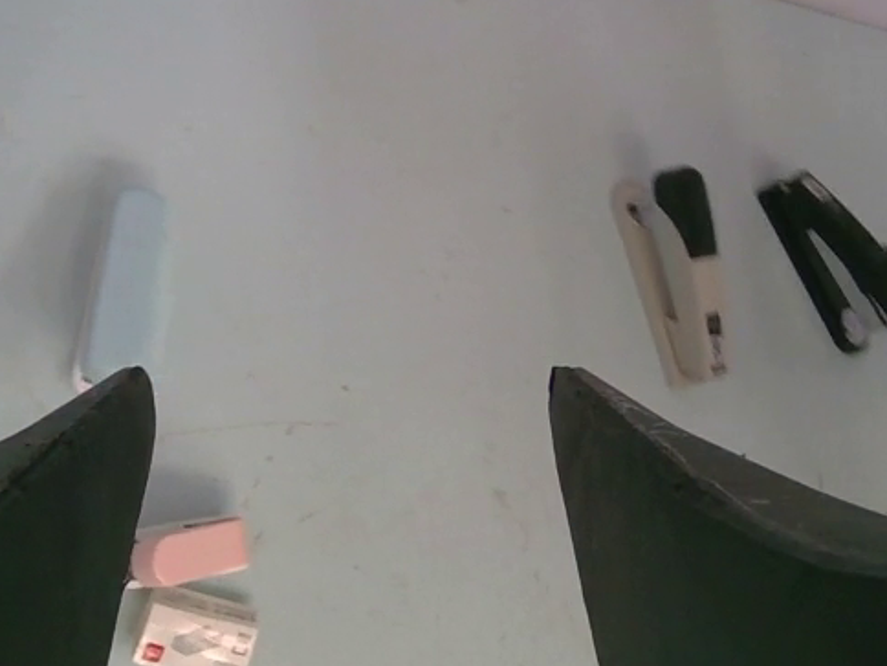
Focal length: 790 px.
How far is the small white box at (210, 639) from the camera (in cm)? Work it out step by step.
Real size ≈ 5.4 cm
Edge pixels: (146, 623), (252, 650)
Size in pixels = √((252 − 146)² + (650 − 623)²) = 109 px
Depth = focal length × real size ÷ size in pixels = 790 × 5.4 ÷ 109 = 39.1 cm
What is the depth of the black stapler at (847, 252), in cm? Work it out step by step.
Real size ≈ 13.2 cm
Edge pixels: (804, 172), (885, 322)
Size in pixels = √((885 − 804)² + (322 − 172)²) = 170 px
Depth = focal length × real size ÷ size in pixels = 790 × 13.2 ÷ 170 = 61.3 cm
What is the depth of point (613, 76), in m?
0.612
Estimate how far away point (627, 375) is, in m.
0.539
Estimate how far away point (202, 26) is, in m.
0.481
